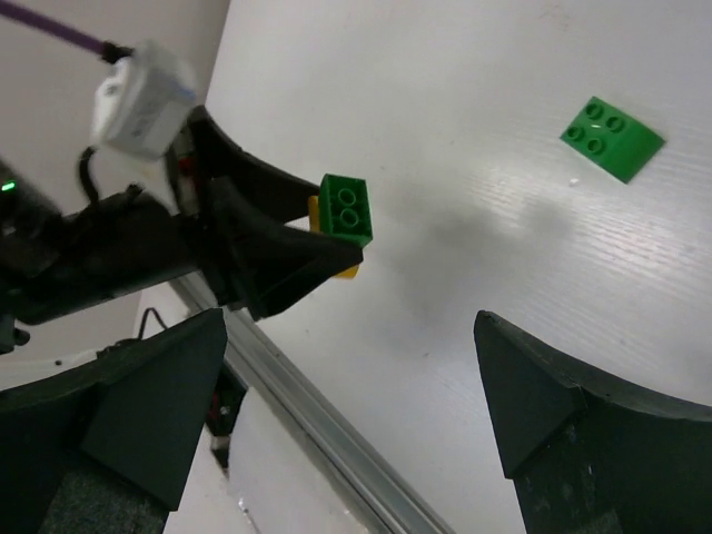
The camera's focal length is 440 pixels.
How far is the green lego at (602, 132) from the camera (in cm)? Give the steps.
Physical span ≈ 4.9 cm
Edges: (577, 115), (645, 161)
Apparent span = √((645 − 577)² + (161 − 115)²) = 82 px
Distance from the camera = focal length × physical span / apparent span = 440 × 4.9 / 82 = 26.3 cm
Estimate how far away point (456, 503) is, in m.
0.34
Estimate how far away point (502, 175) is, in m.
0.33
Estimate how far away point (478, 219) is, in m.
0.34
